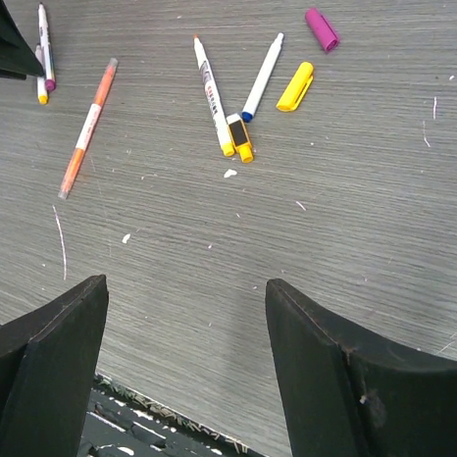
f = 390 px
Turn the image a quarter turn anticlockwise: which of the magenta cap seen at 319,25 or the yellow plastic cap seen at 245,151 is then nearer the left-hand edge? Return JSON.
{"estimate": "the magenta cap"}

Gust hitting the magenta cap seen at 319,25 on its centre-facing side: would it move right or left in the photo? Return JSON.
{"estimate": "right"}

Suppose the yellow plastic cap seen at 245,151 is to be moved into the magenta cap seen at 319,25's column of the photo. Is the needed shift toward the left? Return JSON.
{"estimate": "no"}

